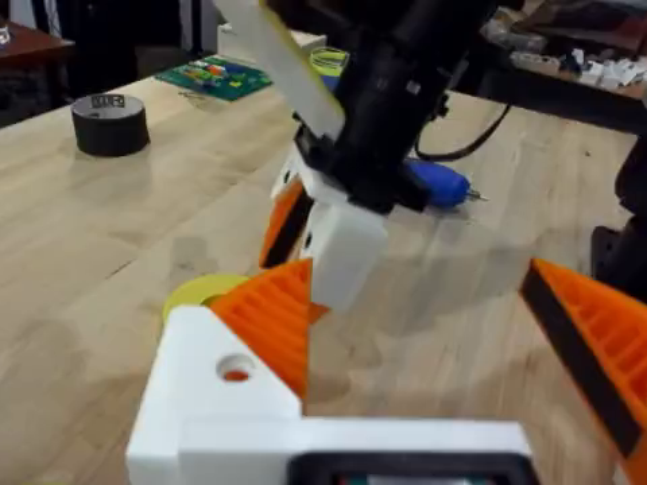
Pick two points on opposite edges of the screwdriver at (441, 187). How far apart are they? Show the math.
True size ≈ 4.4 cm
Edge pixels: (432, 205), (452, 170)
Size in the image = √((452 − 432)² + (205 − 170)²) = 40 px
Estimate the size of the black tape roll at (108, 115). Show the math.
True size ≈ 8.1 cm
Edge pixels: (76, 130), (146, 119)
Size in the image = √((146 − 76)² + (130 − 119)²) = 71 px
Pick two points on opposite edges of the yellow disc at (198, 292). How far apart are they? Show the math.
True size ≈ 6.7 cm
Edge pixels: (163, 307), (241, 275)
Size in the image = √((241 − 163)² + (307 − 275)²) = 84 px
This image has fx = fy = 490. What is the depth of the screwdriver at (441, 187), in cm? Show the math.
Depth = focal length × true size / size in the image = 490 × 4.4 / 40 = 53.9 cm
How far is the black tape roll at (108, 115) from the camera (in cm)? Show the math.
Depth = focal length × true size / size in the image = 490 × 8.1 / 71 = 55.9 cm
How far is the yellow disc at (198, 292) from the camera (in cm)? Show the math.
Depth = focal length × true size / size in the image = 490 × 6.7 / 84 = 39.1 cm
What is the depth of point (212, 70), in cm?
85.3
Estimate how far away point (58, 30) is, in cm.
233.3
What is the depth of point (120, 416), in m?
0.309
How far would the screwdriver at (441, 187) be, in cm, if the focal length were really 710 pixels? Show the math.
Depth = focal length × true size / size in the image = 710 × 4.4 / 40 = 78.1 cm
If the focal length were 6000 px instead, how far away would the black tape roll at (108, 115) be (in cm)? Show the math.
Depth = focal length × true size / size in the image = 6000 × 8.1 / 71 = 684.5 cm
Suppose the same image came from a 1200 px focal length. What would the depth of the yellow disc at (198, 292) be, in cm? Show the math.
Depth = focal length × true size / size in the image = 1200 × 6.7 / 84 = 95.7 cm
